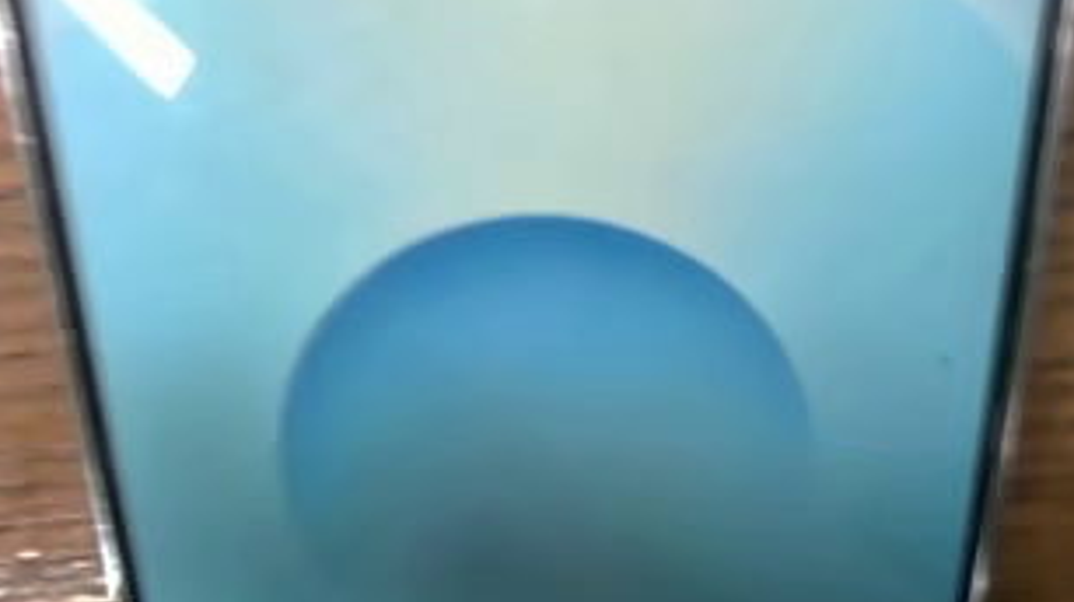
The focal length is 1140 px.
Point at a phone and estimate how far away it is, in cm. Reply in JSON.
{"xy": [540, 96], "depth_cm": 7.7}
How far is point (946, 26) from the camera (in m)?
0.076
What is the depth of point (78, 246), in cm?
8.0
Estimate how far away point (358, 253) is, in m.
0.080
